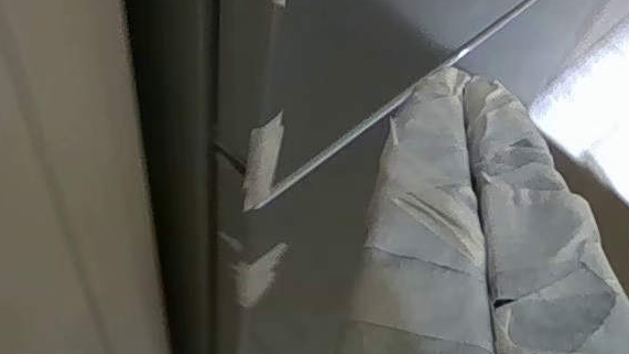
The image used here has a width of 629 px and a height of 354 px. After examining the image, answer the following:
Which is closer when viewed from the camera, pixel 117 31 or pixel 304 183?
pixel 117 31

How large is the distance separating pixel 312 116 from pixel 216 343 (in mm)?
438

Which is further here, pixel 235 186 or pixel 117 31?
pixel 235 186

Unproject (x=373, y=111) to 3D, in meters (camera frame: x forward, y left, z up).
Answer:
(0.579, -0.048, 0.054)

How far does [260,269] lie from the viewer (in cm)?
65.8

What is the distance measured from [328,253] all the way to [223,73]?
0.36 metres

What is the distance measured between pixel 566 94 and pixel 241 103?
1347 mm

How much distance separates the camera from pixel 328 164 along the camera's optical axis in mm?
593

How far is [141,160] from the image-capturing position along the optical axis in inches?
22.11

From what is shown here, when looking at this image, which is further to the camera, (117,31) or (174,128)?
(174,128)

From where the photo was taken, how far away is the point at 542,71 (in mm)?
968

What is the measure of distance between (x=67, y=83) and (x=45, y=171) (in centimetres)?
7.6

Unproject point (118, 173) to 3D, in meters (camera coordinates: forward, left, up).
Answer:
(0.548, 0.142, 0.004)

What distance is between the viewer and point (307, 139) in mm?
520

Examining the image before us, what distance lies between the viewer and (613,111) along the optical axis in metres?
1.63

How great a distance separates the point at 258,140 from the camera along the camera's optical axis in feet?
1.53

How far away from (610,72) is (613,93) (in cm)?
6.3

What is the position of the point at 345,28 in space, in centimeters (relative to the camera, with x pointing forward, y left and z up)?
(43.8, -1.9, 9.2)

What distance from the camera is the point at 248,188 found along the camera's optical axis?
0.53 metres

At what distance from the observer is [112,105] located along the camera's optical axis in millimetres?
483

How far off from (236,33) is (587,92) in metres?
1.43
